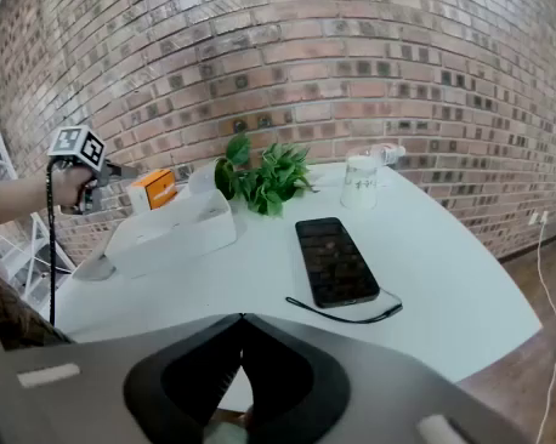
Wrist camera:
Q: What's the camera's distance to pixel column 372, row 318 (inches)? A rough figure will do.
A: approx. 8 inches
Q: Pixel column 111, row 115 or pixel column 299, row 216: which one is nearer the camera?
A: pixel column 299, row 216
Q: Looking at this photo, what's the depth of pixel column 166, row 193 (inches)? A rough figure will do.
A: approx. 20 inches
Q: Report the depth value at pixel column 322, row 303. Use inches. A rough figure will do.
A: approx. 9 inches
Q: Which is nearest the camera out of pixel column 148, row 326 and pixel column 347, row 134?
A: pixel column 148, row 326
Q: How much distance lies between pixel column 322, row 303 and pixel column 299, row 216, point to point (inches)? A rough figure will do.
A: approx. 9 inches
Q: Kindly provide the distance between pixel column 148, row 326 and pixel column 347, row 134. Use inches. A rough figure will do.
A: approx. 29 inches
